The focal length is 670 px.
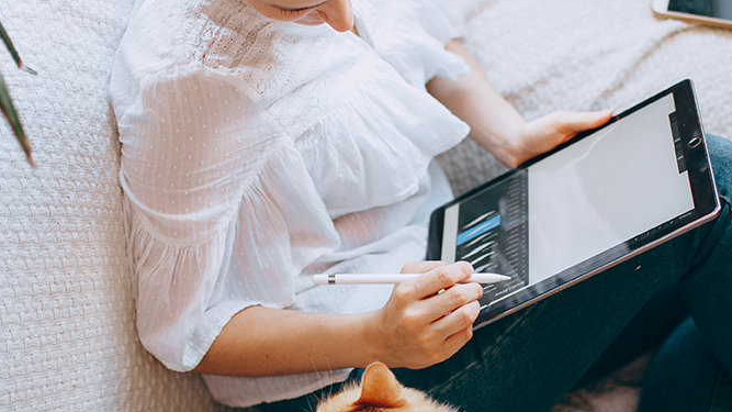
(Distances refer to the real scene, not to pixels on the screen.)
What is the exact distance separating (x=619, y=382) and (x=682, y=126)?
0.47m

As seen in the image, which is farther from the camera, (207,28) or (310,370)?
(310,370)

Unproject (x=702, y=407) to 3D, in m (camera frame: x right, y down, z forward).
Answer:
(0.48, 0.28, 0.90)

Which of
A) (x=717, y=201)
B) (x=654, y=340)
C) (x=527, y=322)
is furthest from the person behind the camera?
(x=654, y=340)

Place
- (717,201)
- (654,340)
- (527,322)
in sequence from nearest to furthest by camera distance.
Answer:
(717,201) < (527,322) < (654,340)

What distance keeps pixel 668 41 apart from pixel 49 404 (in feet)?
3.40

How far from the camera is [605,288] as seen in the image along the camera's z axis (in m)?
0.81

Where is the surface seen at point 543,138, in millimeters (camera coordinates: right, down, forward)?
(256, -96, 945)

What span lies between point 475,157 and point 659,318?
403mm

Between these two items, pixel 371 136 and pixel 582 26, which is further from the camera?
pixel 582 26

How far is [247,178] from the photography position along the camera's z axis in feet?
2.59

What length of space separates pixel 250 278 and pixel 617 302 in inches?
18.5

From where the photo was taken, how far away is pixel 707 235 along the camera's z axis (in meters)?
0.79

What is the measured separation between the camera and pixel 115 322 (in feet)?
2.68

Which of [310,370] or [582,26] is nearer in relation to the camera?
[310,370]

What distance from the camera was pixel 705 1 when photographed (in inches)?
43.6

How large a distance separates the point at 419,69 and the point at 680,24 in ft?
1.53

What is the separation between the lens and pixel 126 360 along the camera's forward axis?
82 centimetres

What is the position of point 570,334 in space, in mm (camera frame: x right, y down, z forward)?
(262, 165, 835)

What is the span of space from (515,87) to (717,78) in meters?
0.32

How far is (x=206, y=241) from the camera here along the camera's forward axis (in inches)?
30.5

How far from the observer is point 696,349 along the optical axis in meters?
0.94

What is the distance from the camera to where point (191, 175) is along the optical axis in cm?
75
